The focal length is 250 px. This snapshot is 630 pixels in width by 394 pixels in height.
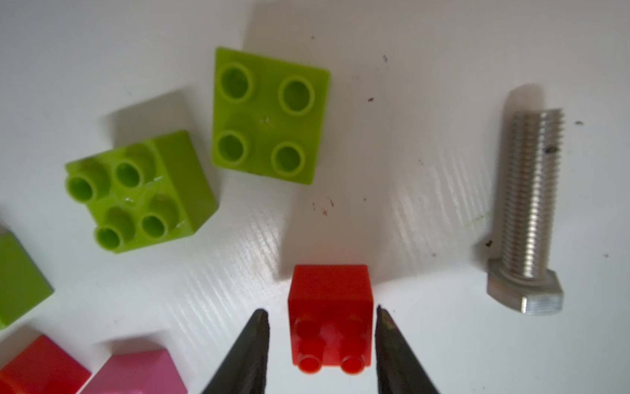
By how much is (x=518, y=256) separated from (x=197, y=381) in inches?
6.27

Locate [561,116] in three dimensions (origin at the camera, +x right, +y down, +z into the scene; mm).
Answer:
(79, -24, 76)

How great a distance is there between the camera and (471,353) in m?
0.123

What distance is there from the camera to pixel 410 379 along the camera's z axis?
6.7cm

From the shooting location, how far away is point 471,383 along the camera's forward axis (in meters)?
0.129

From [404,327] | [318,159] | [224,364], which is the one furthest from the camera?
[404,327]

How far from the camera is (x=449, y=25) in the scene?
0.079m

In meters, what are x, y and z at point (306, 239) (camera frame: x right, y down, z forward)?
(-0.003, 0.017, 0.108)

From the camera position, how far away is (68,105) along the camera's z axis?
92mm

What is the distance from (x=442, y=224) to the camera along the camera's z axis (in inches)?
4.05

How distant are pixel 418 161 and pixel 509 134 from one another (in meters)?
0.034

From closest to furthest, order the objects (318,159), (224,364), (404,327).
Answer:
(224,364), (318,159), (404,327)

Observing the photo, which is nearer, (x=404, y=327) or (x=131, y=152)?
(x=131, y=152)

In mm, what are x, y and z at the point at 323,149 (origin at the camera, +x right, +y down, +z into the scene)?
(4, -17, 95)

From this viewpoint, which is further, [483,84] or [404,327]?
[404,327]

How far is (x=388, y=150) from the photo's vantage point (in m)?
0.094

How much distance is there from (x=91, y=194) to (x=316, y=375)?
0.123 m

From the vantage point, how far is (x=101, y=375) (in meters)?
0.123

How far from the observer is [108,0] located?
0.265 feet

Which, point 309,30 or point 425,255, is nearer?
point 309,30

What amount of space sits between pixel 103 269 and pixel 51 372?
5.8cm

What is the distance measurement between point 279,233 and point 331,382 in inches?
3.24

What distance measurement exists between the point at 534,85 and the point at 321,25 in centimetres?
7.6
